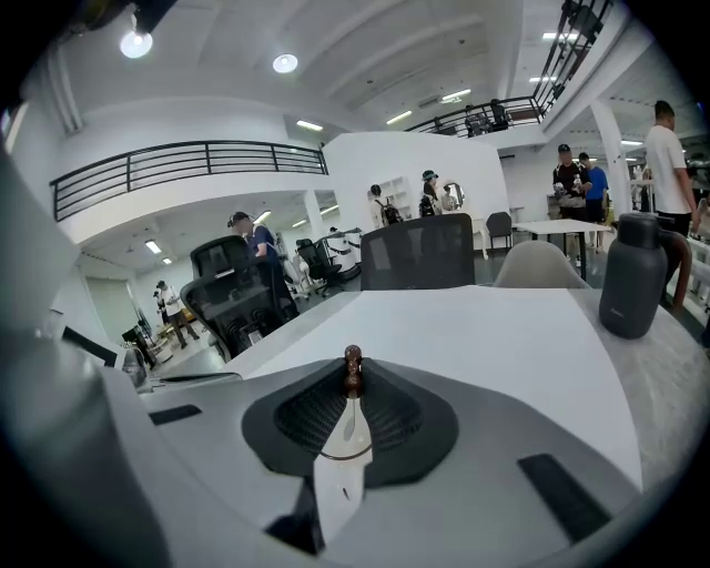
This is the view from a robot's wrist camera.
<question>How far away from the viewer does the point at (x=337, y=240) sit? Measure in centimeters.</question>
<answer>347.2 centimeters</answer>
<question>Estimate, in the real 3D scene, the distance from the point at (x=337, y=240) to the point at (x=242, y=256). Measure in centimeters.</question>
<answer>284.8 centimeters</answer>
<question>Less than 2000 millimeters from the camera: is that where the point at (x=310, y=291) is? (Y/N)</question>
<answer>N</answer>
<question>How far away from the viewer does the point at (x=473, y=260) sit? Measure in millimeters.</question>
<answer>491 millimeters</answer>
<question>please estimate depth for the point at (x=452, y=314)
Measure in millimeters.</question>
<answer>389 millimeters</answer>
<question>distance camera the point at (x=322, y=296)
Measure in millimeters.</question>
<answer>3037 millimeters</answer>
